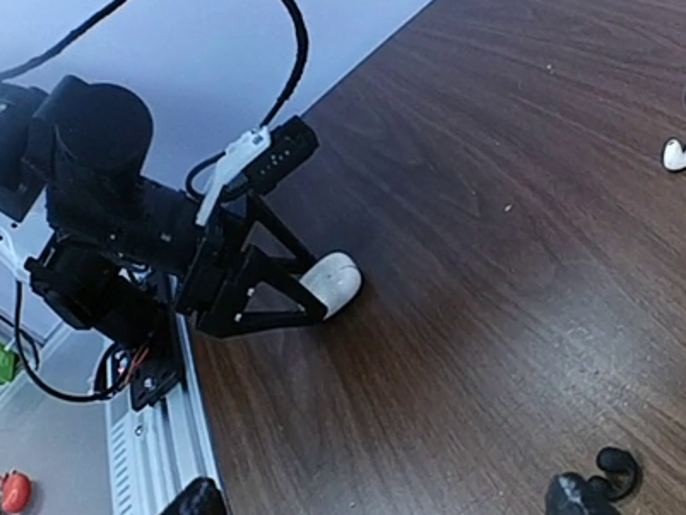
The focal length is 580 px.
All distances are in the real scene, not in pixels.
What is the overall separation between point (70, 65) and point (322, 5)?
1.046 feet

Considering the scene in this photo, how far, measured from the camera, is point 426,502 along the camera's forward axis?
0.30 metres

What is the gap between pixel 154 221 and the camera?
1.217 feet

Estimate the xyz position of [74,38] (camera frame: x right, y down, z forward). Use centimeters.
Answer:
(-31.4, -24.4, 58.7)

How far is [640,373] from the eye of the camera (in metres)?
0.27

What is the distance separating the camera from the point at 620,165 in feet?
1.14

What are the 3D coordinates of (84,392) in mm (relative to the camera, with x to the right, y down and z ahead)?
(-299, 161, 619)

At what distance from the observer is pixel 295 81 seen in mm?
647

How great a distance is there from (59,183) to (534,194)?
12.36 inches

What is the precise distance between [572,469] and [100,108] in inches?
12.53

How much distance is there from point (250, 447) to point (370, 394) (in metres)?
0.11

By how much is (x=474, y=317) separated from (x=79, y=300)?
357 millimetres

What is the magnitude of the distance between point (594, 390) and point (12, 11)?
0.68m

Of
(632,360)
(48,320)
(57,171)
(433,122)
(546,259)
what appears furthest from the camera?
(48,320)

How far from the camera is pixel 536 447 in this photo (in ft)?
0.92

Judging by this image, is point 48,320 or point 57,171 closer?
point 57,171

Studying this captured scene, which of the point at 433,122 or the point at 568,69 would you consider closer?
the point at 568,69

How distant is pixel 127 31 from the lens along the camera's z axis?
2.004ft

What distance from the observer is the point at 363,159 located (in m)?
0.55

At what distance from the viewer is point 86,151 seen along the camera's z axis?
0.972 feet

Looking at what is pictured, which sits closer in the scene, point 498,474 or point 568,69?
point 498,474

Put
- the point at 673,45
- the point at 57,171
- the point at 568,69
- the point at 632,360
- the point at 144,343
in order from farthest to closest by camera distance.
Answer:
the point at 144,343
the point at 568,69
the point at 673,45
the point at 57,171
the point at 632,360

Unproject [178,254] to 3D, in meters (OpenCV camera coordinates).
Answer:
(-0.110, -0.001, 0.378)
